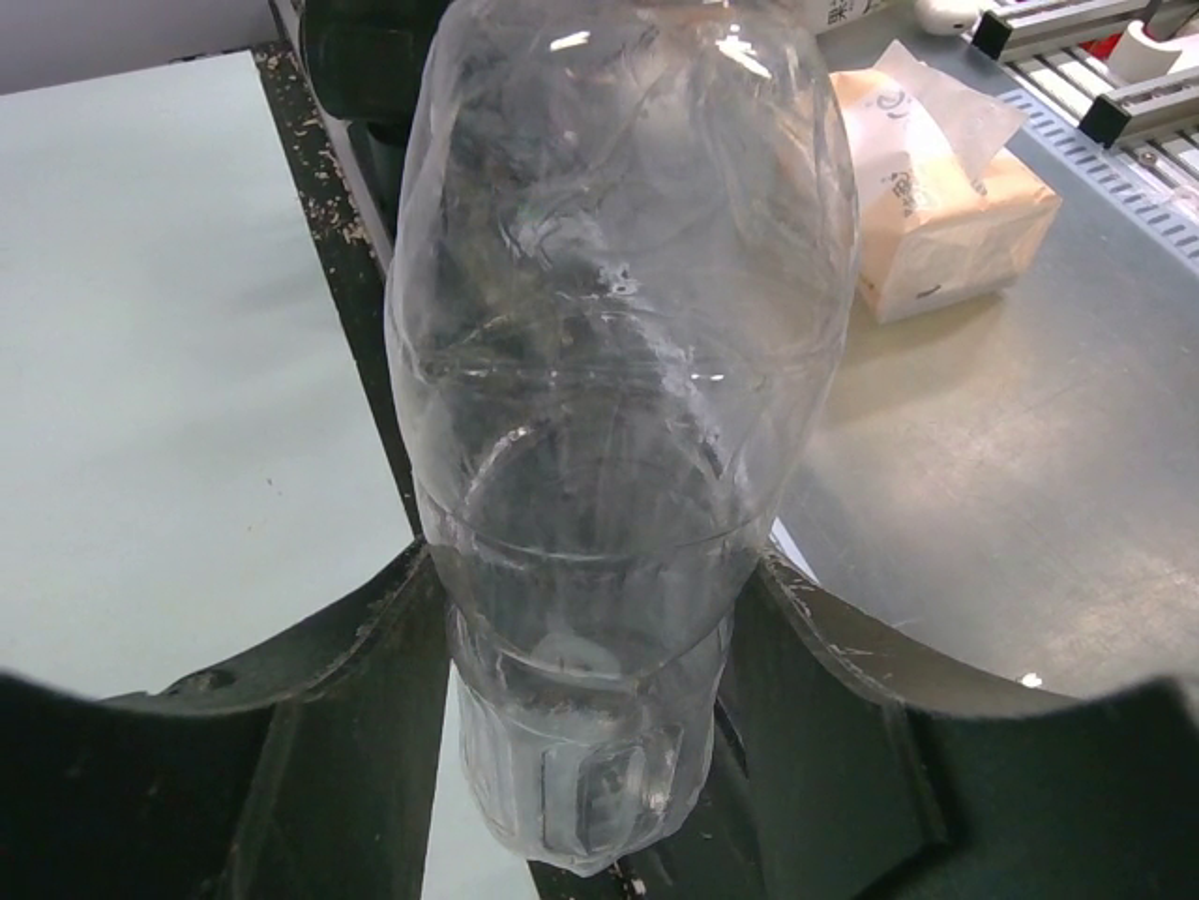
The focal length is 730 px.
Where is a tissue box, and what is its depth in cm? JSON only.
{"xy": [950, 233], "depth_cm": 37.1}
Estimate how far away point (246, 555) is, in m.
0.332
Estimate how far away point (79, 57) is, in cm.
55.7
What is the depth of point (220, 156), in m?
0.483
